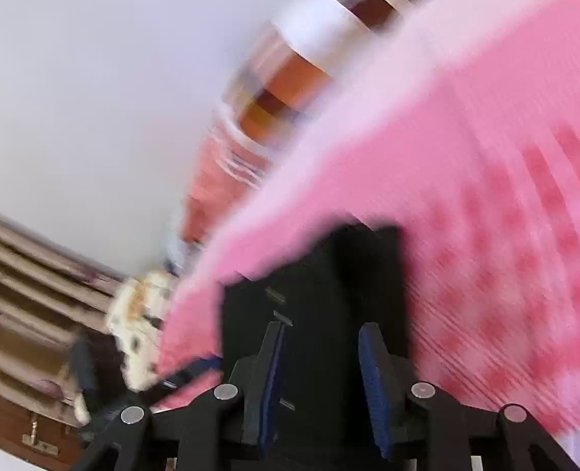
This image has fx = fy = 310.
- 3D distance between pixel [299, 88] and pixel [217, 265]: 0.331 metres
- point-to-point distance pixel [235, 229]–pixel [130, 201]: 0.537 metres
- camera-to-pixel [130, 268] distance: 1.226 metres
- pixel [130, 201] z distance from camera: 0.921 metres
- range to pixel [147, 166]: 0.809 metres
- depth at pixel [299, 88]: 0.465 metres
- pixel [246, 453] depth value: 0.064 metres
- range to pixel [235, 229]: 0.593 metres
